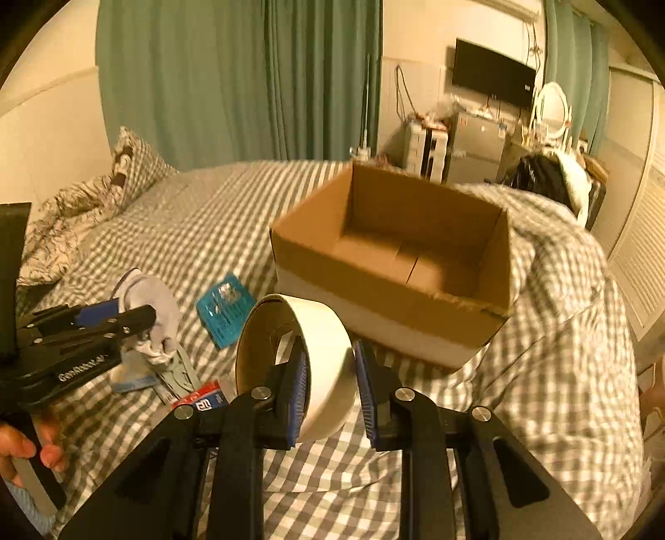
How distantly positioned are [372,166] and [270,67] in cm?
205.7

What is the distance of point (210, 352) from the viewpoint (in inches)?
10.27

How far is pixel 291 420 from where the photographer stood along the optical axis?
0.067m

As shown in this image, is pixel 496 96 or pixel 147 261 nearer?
pixel 147 261

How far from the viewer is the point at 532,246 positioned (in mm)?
331

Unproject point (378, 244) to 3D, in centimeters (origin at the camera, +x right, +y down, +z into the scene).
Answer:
(6.5, -4.9, 36.3)

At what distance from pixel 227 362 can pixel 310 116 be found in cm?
215.8

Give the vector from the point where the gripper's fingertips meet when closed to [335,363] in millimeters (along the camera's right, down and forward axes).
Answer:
(0, -1, -25)

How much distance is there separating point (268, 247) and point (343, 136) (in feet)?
6.453

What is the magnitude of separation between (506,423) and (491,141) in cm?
186.8

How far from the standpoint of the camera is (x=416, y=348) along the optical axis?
0.221 meters

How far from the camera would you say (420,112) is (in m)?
1.624

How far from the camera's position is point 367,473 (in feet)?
0.590

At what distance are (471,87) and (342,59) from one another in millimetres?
1040

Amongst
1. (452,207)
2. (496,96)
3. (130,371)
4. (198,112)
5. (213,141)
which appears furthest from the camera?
(496,96)

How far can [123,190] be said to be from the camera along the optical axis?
448mm

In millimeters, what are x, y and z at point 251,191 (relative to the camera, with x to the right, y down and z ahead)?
(-169, -183, 497)

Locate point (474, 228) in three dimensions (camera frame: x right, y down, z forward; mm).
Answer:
(187, -66, 298)

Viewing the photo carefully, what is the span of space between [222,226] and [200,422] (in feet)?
1.345

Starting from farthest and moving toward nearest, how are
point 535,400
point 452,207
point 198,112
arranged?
point 198,112, point 452,207, point 535,400

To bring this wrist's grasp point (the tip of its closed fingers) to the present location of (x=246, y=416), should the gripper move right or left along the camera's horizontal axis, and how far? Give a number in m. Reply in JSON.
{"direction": "left", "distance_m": 0.026}

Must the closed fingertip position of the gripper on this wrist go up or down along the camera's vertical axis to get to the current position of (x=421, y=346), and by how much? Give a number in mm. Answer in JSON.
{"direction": "down", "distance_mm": 24}

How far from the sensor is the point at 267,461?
0.174 metres

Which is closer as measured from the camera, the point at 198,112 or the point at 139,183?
the point at 139,183

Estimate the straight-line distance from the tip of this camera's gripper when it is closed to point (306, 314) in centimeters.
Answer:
2.7

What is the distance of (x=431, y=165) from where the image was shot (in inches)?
60.04

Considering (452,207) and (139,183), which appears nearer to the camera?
(452,207)
